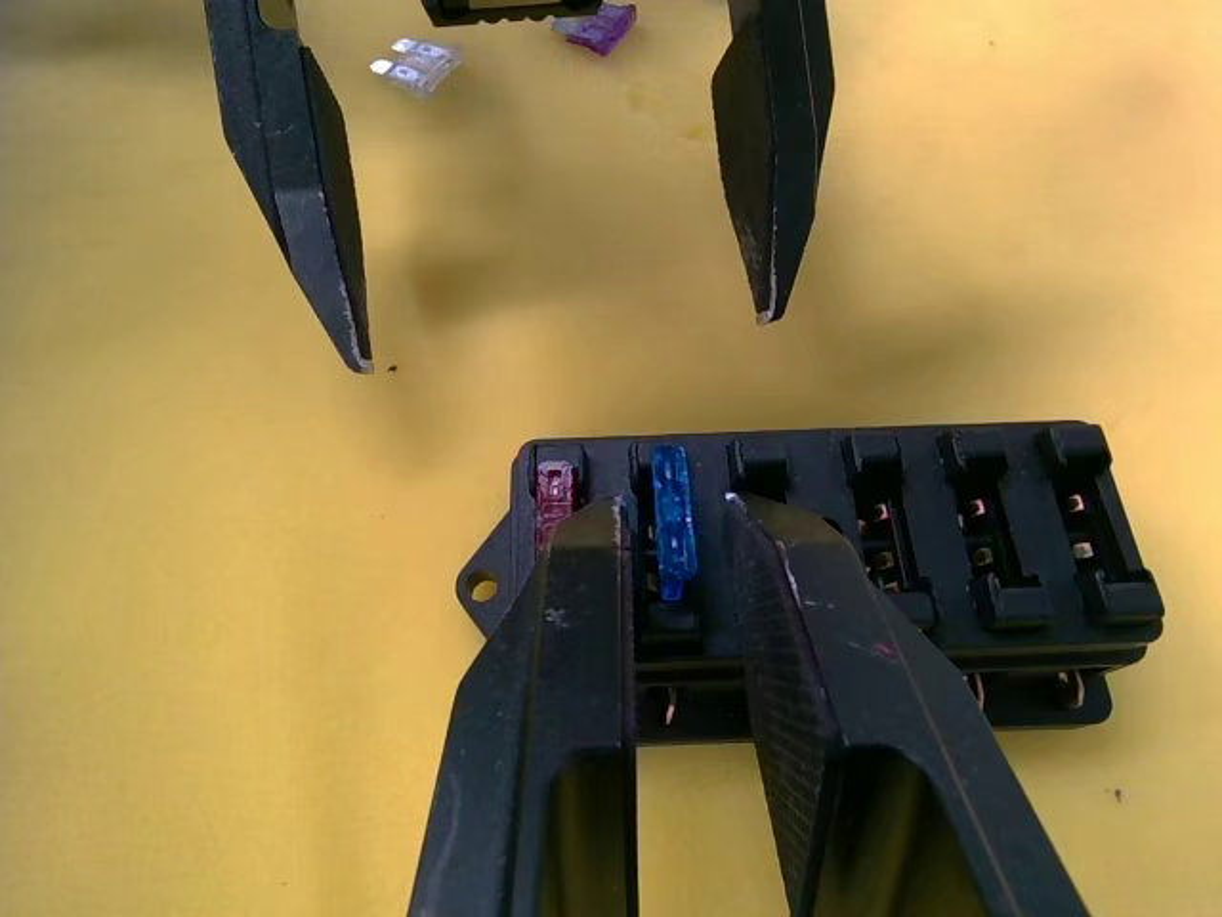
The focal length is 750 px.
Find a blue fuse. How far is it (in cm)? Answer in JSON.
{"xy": [667, 514], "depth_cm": 10.5}
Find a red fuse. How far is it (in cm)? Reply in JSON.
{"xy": [558, 486], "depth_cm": 11.3}
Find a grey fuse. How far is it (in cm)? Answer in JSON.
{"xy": [417, 65], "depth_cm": 18.8}
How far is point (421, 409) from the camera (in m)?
0.146
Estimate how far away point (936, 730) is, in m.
0.061
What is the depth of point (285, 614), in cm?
12.8
